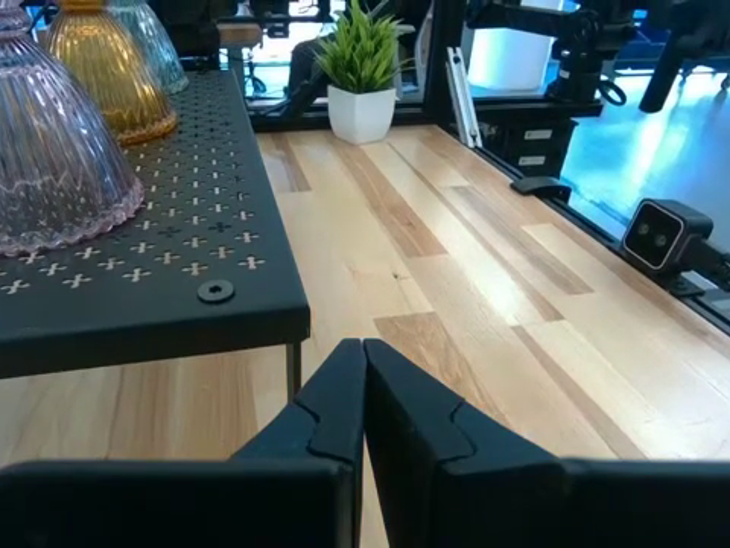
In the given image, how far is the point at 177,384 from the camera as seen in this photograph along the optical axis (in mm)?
311

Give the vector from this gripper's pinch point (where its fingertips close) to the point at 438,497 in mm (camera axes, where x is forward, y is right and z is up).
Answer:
(-50, 9, -6)

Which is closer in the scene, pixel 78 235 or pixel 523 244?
pixel 78 235

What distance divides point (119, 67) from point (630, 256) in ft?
1.460

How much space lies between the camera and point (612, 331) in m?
0.388

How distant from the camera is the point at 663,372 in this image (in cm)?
35.3

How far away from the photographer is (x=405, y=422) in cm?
7.1

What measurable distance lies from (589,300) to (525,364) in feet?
0.367

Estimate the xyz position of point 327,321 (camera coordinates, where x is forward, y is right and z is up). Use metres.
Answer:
(0.379, -0.030, -0.037)

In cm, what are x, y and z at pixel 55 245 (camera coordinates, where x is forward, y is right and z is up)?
(17.3, -11.5, 1.1)

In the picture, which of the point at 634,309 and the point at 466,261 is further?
the point at 466,261

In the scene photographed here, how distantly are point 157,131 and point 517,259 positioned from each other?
1.097ft

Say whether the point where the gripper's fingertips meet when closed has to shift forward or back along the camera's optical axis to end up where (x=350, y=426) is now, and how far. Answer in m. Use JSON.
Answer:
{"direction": "back", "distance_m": 0.044}

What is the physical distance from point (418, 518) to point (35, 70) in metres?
0.208

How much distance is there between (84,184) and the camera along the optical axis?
18.5 cm

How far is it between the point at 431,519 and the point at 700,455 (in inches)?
11.92

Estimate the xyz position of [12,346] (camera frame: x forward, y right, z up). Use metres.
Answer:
(0.131, -0.100, -0.021)

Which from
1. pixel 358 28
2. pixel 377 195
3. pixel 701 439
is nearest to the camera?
pixel 701 439

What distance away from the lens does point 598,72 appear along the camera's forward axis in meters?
0.919

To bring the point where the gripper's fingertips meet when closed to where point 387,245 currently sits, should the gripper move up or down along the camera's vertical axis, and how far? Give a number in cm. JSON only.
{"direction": "up", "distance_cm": 4.8}

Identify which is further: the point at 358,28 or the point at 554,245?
the point at 358,28

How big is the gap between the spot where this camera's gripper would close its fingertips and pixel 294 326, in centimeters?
5.2

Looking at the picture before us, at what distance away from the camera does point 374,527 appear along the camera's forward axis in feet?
0.789

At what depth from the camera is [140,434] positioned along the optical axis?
27.6 centimetres

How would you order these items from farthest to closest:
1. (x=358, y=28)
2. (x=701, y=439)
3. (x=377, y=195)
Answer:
(x=358, y=28) > (x=377, y=195) > (x=701, y=439)

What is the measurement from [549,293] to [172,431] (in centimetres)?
31.6

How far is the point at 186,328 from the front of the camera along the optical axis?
14.5 centimetres
